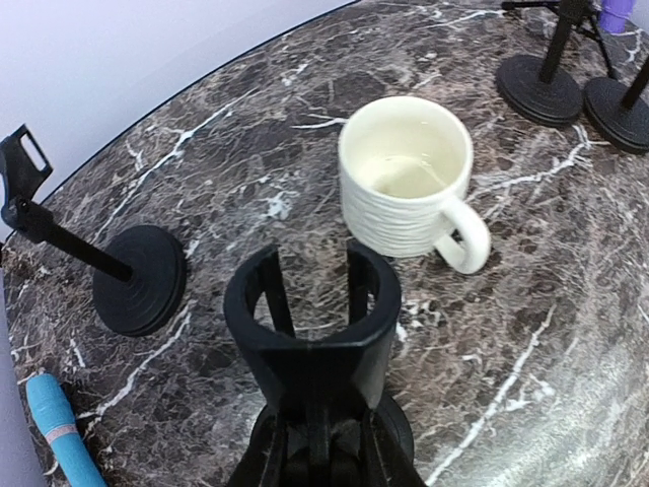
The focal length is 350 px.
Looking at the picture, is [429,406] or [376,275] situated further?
[429,406]

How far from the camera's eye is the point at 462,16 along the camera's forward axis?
1.262ft

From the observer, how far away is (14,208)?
0.548ft

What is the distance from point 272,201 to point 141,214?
15.2 cm

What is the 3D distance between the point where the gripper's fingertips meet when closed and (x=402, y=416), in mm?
150

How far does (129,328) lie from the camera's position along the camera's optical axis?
0.926 feet

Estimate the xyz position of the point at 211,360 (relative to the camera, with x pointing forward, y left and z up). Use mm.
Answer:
(271, 87, -96)

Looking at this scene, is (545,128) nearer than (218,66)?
Yes

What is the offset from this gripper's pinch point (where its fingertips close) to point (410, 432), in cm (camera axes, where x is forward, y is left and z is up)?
(12.2, -6.4, -7.7)

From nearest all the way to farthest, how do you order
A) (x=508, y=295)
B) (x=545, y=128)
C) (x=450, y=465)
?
(x=450, y=465)
(x=508, y=295)
(x=545, y=128)

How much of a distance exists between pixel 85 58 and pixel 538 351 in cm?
56.2

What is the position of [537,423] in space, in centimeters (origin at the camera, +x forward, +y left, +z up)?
(20.4, -16.9, -13.6)

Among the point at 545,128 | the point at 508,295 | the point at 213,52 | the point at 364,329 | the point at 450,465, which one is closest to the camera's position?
the point at 364,329

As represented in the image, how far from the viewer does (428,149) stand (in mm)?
266

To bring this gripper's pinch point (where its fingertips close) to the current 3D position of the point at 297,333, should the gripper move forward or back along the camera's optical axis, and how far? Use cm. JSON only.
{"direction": "forward", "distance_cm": 17.6}

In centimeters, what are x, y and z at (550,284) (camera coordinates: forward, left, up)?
(24.2, -19.4, -3.3)

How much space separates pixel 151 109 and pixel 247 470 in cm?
49.3

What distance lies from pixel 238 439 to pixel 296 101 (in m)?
0.338

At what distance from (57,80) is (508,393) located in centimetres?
57.3

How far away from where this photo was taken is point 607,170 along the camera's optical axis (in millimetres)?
266

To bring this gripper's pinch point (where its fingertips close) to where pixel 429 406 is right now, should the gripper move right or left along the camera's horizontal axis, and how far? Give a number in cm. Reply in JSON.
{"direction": "right", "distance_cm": 8.1}

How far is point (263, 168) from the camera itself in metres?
0.335

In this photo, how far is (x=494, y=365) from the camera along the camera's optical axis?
0.753 feet

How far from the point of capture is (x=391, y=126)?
0.245 meters

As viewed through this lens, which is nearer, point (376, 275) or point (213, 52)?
point (376, 275)

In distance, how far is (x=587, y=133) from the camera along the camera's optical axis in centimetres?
28.6

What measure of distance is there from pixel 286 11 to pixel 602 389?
0.577 meters
